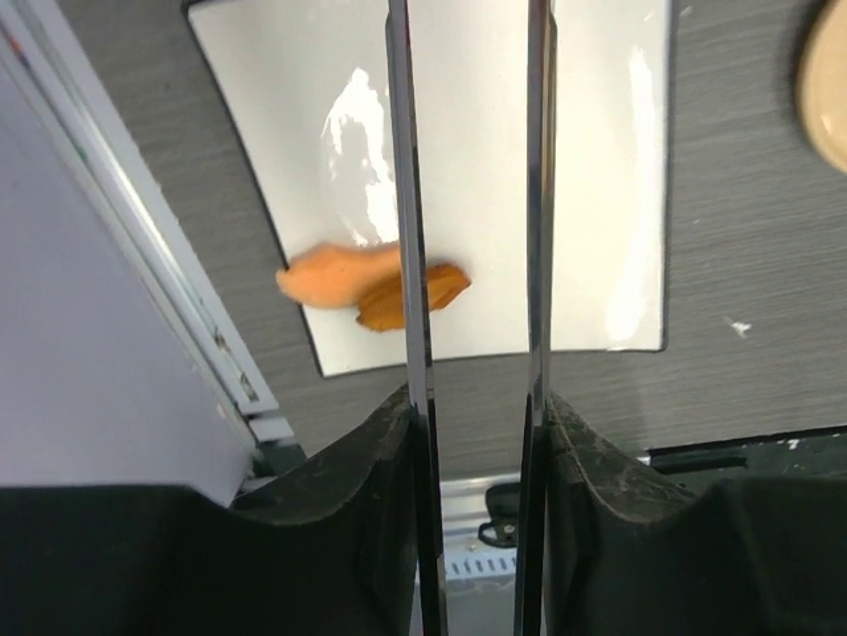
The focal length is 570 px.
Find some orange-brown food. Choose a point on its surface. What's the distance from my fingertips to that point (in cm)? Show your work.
Where the fingertips would meet: at (477, 390), depth ≈ 14.9 cm
Orange-brown food: at (328, 277), depth ≈ 32.2 cm
Ahead = object depth - fingertip depth = 32.2 - 14.9 = 17.3 cm
Right of the fingertips ≈ -8.6 cm
Down from the fingertips ≈ -4.3 cm
Distance = sqrt(ahead^2 + right^2 + down^2) = sqrt(17.3^2 + (-8.6)^2 + (-4.3)^2) = 19.8 cm
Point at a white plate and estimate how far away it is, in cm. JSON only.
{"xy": [294, 53], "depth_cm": 26.6}
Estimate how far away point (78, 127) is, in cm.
32.4
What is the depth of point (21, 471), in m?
0.31
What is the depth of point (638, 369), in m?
0.38
